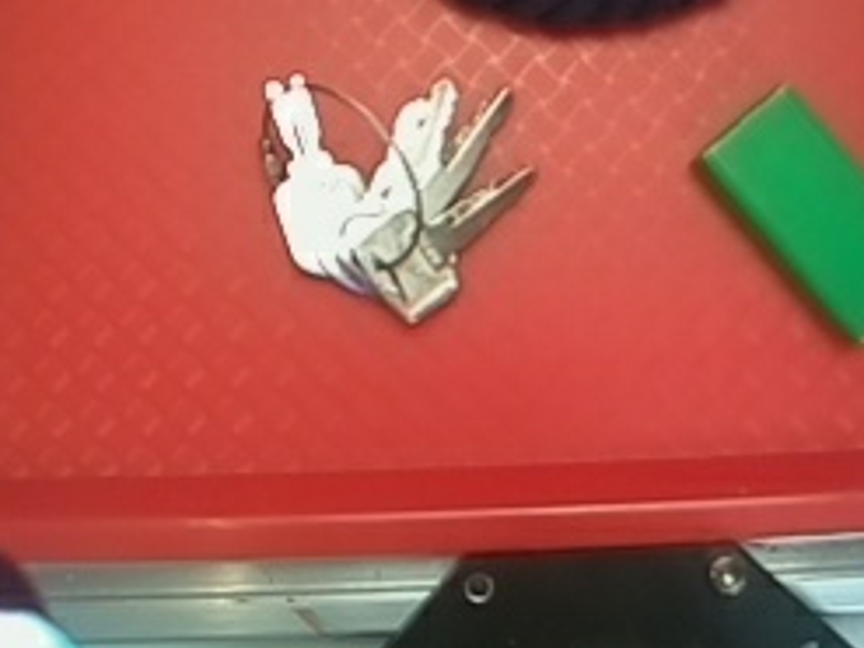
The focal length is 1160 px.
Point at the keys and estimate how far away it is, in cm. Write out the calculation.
Location: (390, 201)
Edges: (275, 199), (509, 204)
Apparent span = sqrt((509 - 275)**2 + (204 - 199)**2) = 234 px
Real span ~ 5.9 cm
Depth = focal length * real span / apparent span = 1160 * 5.9 / 234 = 29.2 cm
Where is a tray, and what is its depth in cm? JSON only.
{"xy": [85, 411], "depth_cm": 28.7}
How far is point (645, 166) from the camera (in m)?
0.30
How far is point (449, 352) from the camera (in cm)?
29.2
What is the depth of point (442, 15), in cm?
29.9
